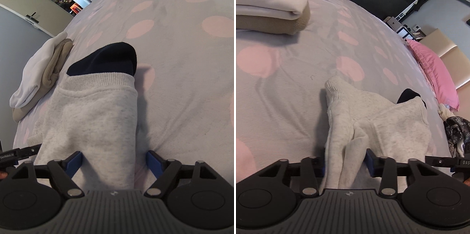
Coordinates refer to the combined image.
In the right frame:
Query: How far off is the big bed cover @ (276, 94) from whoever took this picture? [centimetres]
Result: About 14.3 cm.
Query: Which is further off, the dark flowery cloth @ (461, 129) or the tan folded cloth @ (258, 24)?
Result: The dark flowery cloth.
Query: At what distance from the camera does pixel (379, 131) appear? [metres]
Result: About 0.153 m.
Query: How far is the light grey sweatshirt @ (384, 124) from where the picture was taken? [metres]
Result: About 0.159 m.
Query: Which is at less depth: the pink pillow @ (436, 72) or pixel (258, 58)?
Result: Pixel (258, 58).
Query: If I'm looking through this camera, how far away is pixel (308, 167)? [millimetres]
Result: About 83 mm.
